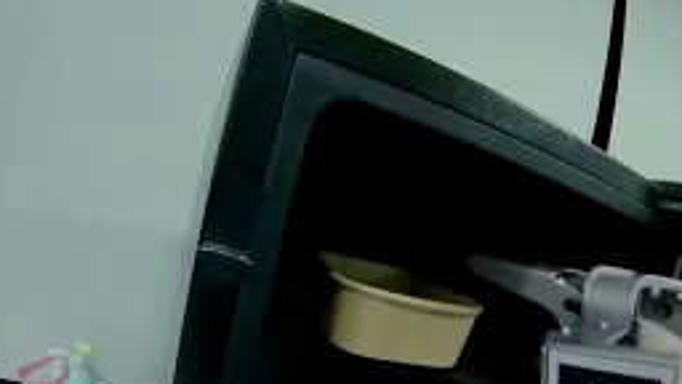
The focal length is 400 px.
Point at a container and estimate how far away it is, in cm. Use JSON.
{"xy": [403, 313], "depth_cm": 25.3}
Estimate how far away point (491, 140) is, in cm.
19.6
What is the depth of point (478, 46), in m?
0.808
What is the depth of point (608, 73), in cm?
98.2
